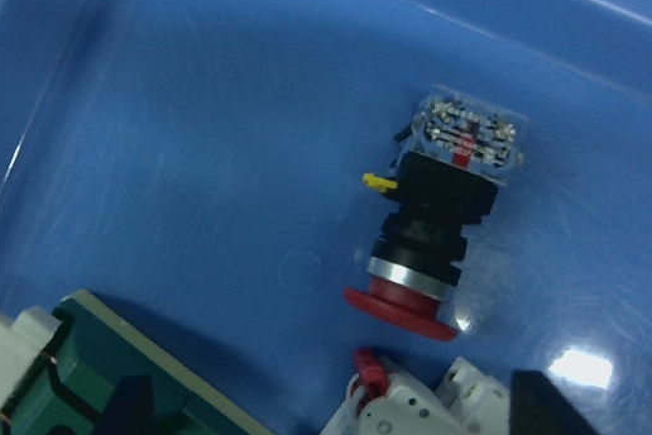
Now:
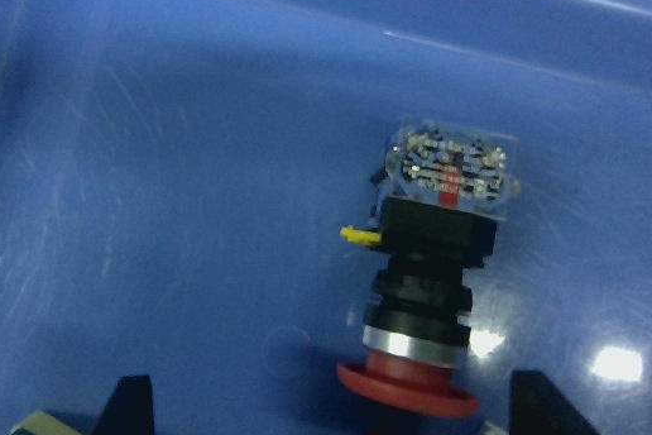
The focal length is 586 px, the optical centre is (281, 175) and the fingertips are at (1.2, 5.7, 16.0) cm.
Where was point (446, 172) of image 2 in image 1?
[462, 138]
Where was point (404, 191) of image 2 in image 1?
[424, 148]
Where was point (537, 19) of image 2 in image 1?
[563, 18]
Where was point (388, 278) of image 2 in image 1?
[398, 220]
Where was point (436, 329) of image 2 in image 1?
[432, 266]
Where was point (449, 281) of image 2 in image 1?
[449, 229]
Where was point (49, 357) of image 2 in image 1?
[97, 248]
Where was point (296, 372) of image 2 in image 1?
[305, 289]
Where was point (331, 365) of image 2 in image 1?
[337, 287]
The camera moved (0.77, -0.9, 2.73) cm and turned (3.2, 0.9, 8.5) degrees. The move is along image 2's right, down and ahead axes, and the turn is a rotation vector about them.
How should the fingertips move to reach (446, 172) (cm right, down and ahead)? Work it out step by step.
Same point in image 1: (462, 138)
Lens distortion: small
Corrected for the turn = (462, 138) rotated by (-3.2, -0.9, -8.5) degrees = (446, 145)
Parallax in y = 145 − 172 = -27 px
Pixels from centre = 145 − 175 = -30 px
Depth = (focal length × move down − pixels from centre × move ahead) ÷ parallax = (586 × (-0.9) − (-30) × 2.73) ÷ (-27) = (-527.4 − (-81.9)) ÷ (-27) = -445.5 ÷ (-27) = 16.5 cm
Right of the camera = (x − centre x) × depth ÷ focal length = (446 − 281) × 16.5 ÷ 586 = 4.6 cm
Down from the camera = (y − centre y) × depth ÷ focal length = (172 − 175) × 16.5 ÷ 586 = -0.1 cm
From the fingertips = (right, down, depth) − fingertips = (4.6, -0.1, 16.5) − (1.2, 5.7, 16.0) = (3.4, -5.8, 0.5) cm
Between the fingers? no
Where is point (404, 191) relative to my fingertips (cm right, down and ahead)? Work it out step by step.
Same point in image 1: (424, 148)
Lens distortion: small
Corrected for the turn = (424, 148) rotated by (-3.2, -0.9, -8.5) degrees = (411, 161)
Parallax in y = 161 − 191 = -30 px
Pixels from centre = 161 − 175 = -14 px
Depth = (focal length × move down − pixels from centre × move ahead) ÷ parallax = (586 × (-0.9) − (-14) × 2.73) ÷ (-30) = (-527.4 − (-38.22)) ÷ (-30) = -489.18 ÷ (-30) = 16.3 cm
Right of the camera = (x − centre x) × depth ÷ focal length = (404 − 281) × 16.3 ÷ 586 = 3.4 cm
Down from the camera = (y − centre y) × depth ÷ focal length = (191 − 175) × 16.3 ÷ 586 = 0.4 cm
From the fingertips = (right, down, depth) − fingertips = (3.4, 0.4, 16.3) − (1.2, 5.7, 16.0) = (2.2, -5.3, 0.3) cm
Between the fingers? no
